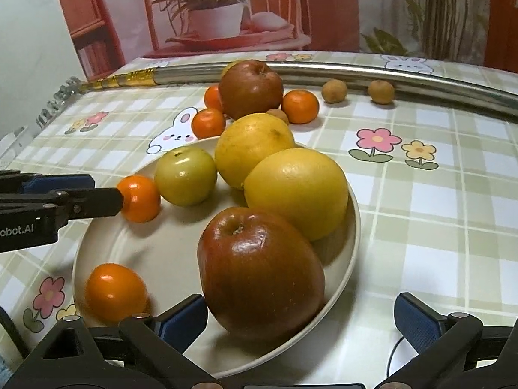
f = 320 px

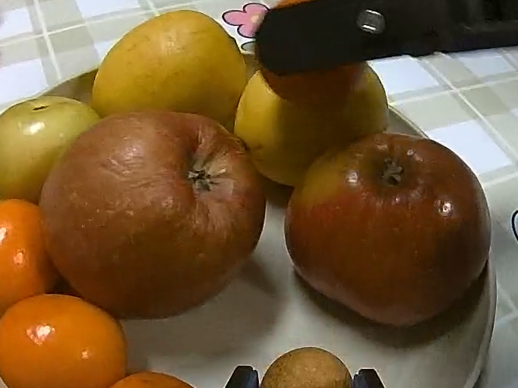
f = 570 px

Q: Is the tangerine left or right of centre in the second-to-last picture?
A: left
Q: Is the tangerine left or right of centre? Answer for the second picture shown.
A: left
